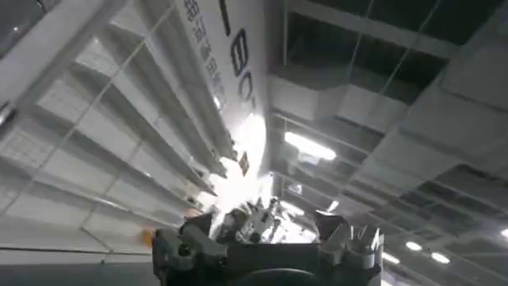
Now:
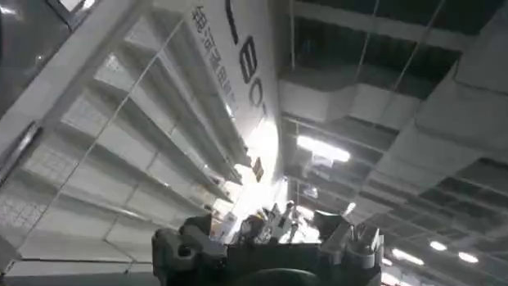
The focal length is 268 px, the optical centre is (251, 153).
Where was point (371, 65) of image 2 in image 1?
[361, 67]
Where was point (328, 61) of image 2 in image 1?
[319, 60]
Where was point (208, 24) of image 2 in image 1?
[200, 13]
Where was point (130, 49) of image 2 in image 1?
[116, 34]
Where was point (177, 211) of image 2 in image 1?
[158, 202]
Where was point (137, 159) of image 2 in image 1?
[119, 148]
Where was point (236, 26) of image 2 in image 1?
[228, 18]
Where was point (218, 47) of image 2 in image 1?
[209, 38]
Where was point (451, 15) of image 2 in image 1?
[441, 24]
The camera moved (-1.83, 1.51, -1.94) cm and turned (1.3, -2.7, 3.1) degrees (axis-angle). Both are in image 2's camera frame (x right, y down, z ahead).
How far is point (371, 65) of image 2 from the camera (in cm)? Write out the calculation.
Match in image 1: (361, 67)
Lens distortion: small
Without the rotation = (361, 67) rotated by (-1.3, 2.7, -3.1) degrees = (370, 66)
Disparity in x = 370 - 371 = -1 px, too small to triangulate
Estimated depth ≈ 449.4 cm
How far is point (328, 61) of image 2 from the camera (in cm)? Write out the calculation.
Match in image 1: (319, 60)
Lens distortion: small
Without the rotation = (319, 60) rotated by (-1.3, 2.7, -3.1) degrees = (327, 62)
Disparity in x = 327 - 328 = -1 px, too small to triangulate
Estimated depth ≈ 489.8 cm
